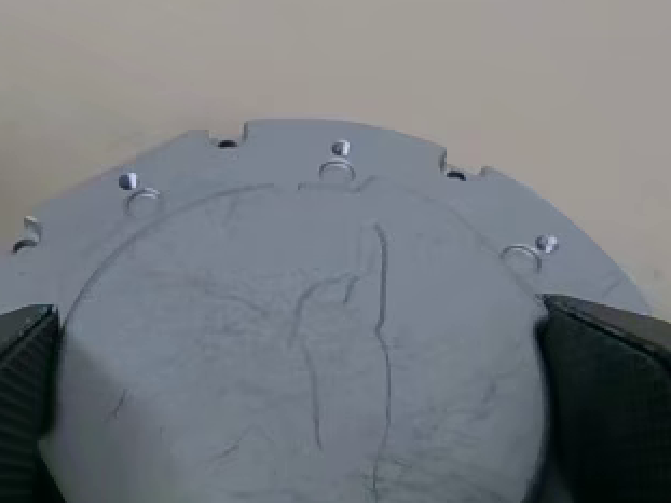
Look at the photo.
Measured from the camera, pixel x=544, y=340 is 10 centimeters away.
Looking through the camera, the lid seen at x=300, y=406 is about 9 centimeters away.
Measured point to point, pixel x=544, y=340 and pixel x=270, y=150 are 4 centimeters apart.
Along the camera's viewing axis, pixel x=469, y=495 is 9 centimeters out.
In camera coordinates, pixel x=270, y=150 has a depth of 12 centimeters.
In camera coordinates, pixel x=266, y=128 has a depth of 12 centimeters.
Measured in 3D, the distance from pixel x=266, y=128 to the lid seen at x=300, y=406 is 4 centimeters.
